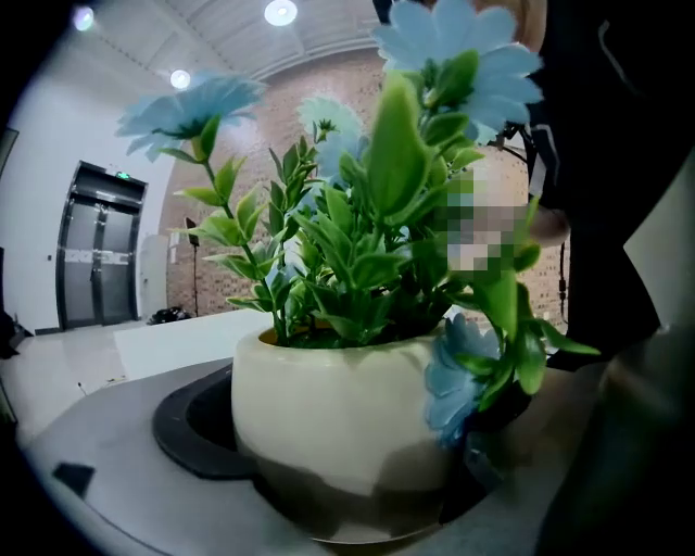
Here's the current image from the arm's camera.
Query: How far is the spot at 266,135 from where the picture was taken?
Result: roughly 195 cm
Query: Judging from the image, how far is the spot at 247,175 from the spot at 205,272?
Result: roughly 164 cm
Query: What's the camera depth reading for the spot at 268,180?
Result: roughly 190 cm
